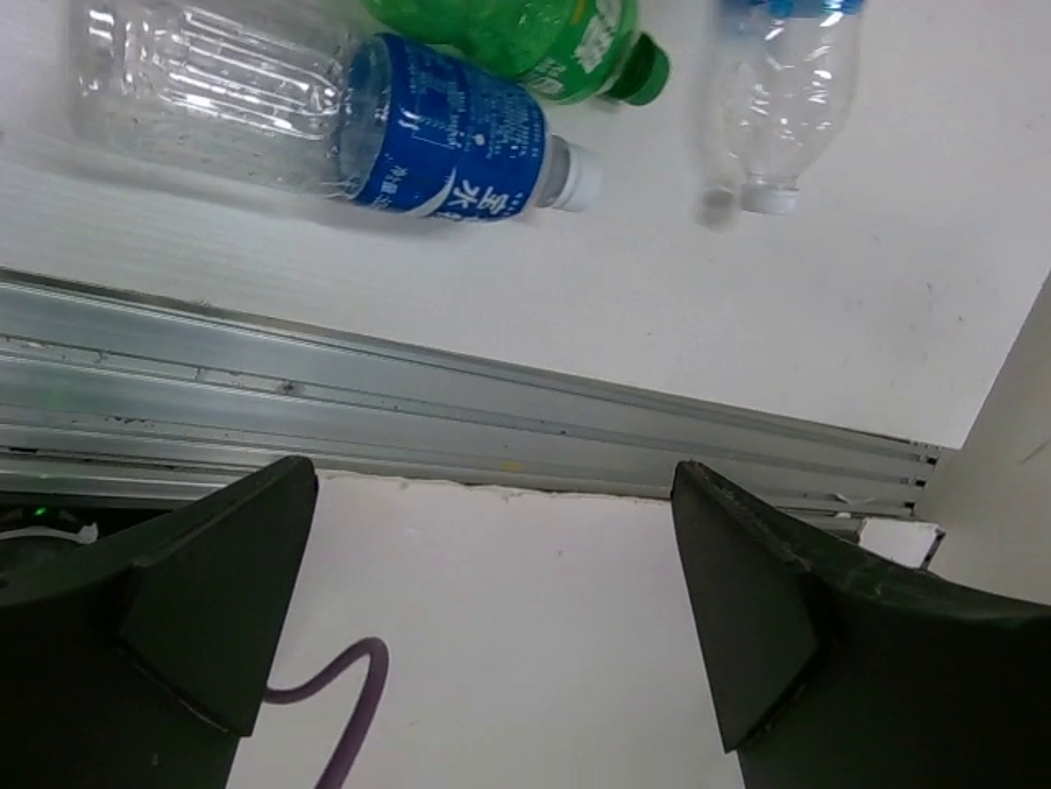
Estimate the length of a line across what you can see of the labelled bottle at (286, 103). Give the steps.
Actual size ≈ 20.3 cm
Opposite edges: (70, 64), (595, 160)
Size in pixels = sqrt((595 - 70)^2 + (160 - 64)^2) = 534 px
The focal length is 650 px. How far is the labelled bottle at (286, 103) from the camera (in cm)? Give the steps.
Distance = focal length * actual size / size in pixels = 650 * 20.3 / 534 = 24.7 cm
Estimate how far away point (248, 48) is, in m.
0.231
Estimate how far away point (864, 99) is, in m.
0.438
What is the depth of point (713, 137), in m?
0.382
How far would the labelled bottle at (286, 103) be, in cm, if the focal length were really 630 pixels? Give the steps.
Distance = focal length * actual size / size in pixels = 630 * 20.3 / 534 = 23.9 cm
